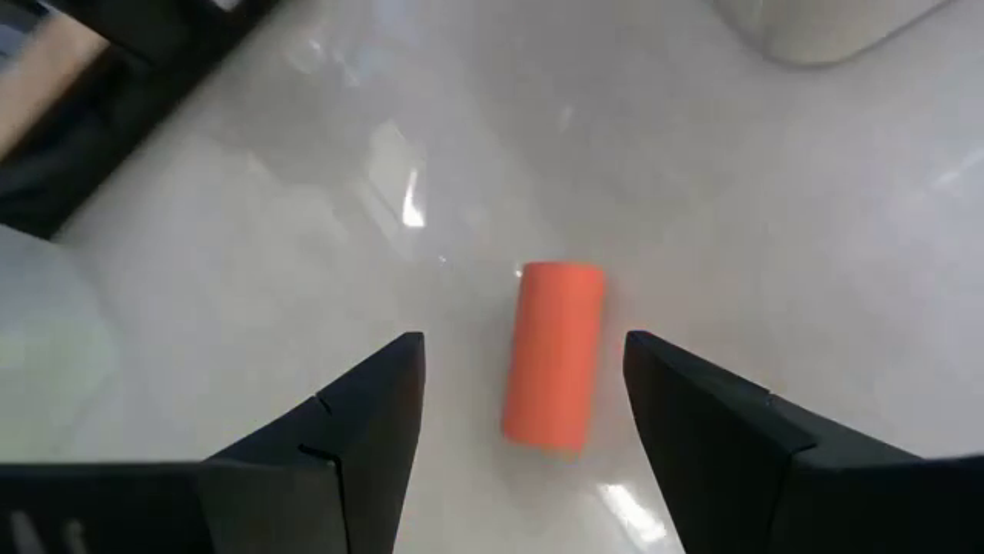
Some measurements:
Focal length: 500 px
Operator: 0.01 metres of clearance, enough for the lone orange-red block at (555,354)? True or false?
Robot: false
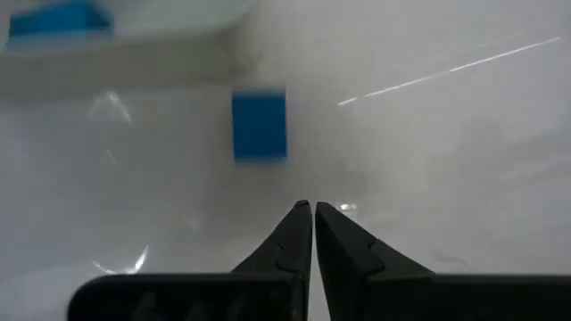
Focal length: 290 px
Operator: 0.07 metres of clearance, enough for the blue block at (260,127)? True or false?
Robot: true
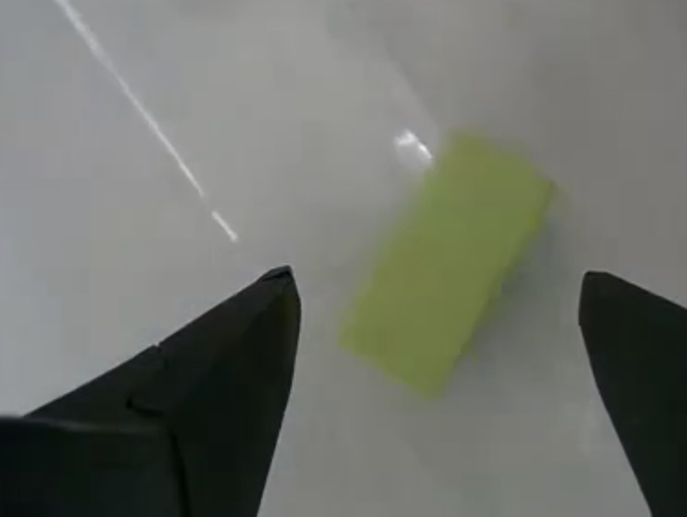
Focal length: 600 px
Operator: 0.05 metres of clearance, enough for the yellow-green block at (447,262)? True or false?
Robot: true
